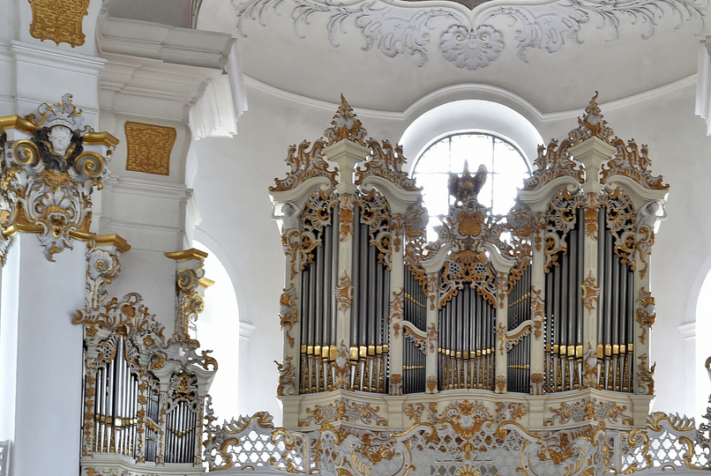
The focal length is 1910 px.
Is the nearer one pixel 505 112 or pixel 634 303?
pixel 634 303

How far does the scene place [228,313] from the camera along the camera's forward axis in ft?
77.4

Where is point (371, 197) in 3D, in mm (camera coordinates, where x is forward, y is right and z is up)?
(19412, 166, 417)

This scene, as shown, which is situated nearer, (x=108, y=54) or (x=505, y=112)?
(x=108, y=54)

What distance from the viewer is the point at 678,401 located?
22944mm

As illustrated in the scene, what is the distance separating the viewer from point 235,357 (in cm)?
2337

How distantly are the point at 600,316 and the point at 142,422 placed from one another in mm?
4676

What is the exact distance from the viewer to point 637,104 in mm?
24517

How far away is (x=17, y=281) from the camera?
1645 centimetres

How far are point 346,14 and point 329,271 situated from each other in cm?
642

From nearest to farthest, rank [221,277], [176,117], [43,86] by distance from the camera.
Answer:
[43,86]
[176,117]
[221,277]

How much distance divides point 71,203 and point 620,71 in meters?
10.2

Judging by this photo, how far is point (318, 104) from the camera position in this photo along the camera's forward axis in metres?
24.8

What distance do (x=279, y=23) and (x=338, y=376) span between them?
7.14 metres

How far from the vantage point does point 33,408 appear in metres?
16.3

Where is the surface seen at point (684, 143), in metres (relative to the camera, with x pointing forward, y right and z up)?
(23.99, 4.18, 1.20)

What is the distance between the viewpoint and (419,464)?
18551mm

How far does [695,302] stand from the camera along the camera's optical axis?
2337cm

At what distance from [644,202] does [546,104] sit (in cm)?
608

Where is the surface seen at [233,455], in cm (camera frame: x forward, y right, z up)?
(1772, -112, -199)

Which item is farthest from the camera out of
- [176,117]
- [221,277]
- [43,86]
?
[221,277]

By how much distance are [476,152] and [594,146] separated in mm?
6279

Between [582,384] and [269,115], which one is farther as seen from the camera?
[269,115]
